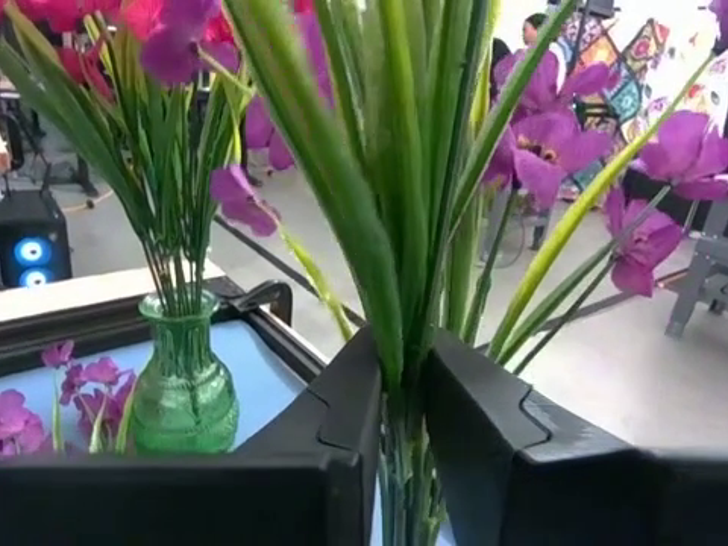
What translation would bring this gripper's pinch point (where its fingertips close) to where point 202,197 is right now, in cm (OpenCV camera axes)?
(-9.5, -5.7, 14.6)

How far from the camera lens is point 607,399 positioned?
6.573 feet

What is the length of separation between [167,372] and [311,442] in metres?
0.292

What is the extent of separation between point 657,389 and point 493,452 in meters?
2.446

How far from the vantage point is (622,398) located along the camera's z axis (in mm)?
2013

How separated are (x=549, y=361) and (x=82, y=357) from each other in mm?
2111

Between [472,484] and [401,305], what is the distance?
34 mm

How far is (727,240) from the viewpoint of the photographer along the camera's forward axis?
2.470 meters

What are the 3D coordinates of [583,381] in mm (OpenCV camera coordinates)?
(941, 465, 2102)

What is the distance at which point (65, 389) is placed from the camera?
381 mm

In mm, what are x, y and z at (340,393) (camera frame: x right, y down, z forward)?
(-3, 18, 73)

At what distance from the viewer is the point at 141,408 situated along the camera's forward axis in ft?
1.071

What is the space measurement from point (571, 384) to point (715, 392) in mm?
670

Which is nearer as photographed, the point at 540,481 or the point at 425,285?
the point at 540,481

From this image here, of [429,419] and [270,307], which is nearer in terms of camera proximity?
[429,419]

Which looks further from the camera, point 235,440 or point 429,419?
point 235,440

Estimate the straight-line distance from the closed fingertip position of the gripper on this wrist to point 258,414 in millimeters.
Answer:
345

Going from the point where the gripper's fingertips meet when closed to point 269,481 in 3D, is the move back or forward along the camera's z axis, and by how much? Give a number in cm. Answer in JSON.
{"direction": "back", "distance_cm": 7.6}

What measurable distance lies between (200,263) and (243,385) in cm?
20.5

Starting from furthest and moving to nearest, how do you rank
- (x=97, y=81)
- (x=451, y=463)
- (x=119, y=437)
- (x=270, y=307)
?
(x=270, y=307) > (x=119, y=437) > (x=97, y=81) > (x=451, y=463)

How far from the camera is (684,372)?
88.74 inches

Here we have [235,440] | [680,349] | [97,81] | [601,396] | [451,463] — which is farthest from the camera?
[680,349]

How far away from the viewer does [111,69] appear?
19.9 cm

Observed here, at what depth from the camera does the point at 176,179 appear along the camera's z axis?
24.2 centimetres

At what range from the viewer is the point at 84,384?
38.4cm

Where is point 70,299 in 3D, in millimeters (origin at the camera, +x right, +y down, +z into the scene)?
(-330, 30, 549)

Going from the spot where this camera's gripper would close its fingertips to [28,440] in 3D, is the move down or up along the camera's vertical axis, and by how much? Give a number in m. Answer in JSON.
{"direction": "down", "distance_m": 0.097}
